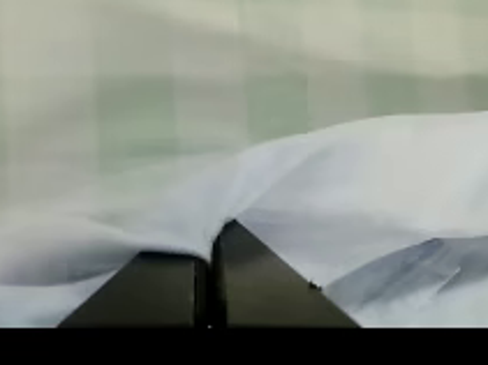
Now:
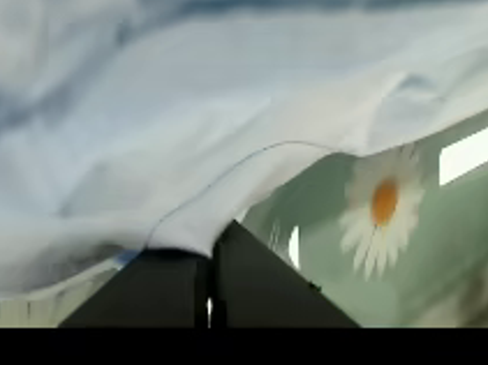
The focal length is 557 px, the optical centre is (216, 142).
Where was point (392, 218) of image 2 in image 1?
out of view
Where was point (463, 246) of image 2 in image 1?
out of view
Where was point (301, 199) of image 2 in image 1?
out of view
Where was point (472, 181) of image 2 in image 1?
out of view
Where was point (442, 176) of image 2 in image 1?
out of view
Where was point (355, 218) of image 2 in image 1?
out of view
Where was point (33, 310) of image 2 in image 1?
out of view
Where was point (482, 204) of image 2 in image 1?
out of view
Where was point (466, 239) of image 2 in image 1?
out of view
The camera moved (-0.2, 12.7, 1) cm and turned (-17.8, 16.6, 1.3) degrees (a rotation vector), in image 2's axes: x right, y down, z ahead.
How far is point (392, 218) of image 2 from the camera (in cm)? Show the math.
In image 1: out of view, so can't triangulate
Estimated depth ~ 48.4 cm
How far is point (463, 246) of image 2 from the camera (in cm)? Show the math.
In image 1: out of view, so can't triangulate
Estimated depth ~ 57.9 cm
